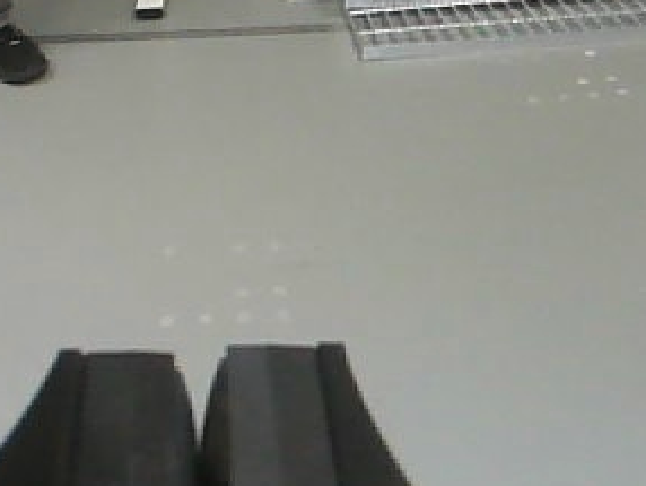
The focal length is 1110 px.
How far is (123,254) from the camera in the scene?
1642 mm

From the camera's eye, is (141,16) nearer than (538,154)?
No

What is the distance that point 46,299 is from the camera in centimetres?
155.7

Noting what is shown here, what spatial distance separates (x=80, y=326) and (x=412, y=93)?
809 mm

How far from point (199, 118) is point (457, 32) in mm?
572

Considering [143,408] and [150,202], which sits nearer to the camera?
[143,408]

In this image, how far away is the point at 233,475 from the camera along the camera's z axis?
0.111 metres

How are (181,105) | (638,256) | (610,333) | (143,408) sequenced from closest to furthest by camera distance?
(143,408) → (610,333) → (638,256) → (181,105)

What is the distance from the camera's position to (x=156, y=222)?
1.706 metres

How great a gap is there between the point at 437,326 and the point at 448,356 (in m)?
0.058

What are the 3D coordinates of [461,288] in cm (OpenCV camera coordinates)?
(18.9, 6.0, 157.8)

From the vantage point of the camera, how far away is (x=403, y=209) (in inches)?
68.32

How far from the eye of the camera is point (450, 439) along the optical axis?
4.436 ft

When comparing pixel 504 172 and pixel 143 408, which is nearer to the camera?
pixel 143 408

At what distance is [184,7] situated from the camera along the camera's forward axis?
2.355 meters

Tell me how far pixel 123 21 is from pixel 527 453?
4.484 ft

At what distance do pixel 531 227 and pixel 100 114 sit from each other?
796 mm

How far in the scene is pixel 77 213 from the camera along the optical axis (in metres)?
1.732

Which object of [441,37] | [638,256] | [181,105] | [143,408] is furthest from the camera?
[441,37]

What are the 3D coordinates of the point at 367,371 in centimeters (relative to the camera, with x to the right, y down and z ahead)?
(5.4, 16.1, 144.1)

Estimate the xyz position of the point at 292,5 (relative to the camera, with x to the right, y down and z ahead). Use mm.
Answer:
(-63, -506, 2351)

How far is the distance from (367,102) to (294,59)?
0.714 ft

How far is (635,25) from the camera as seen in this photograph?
7.275ft
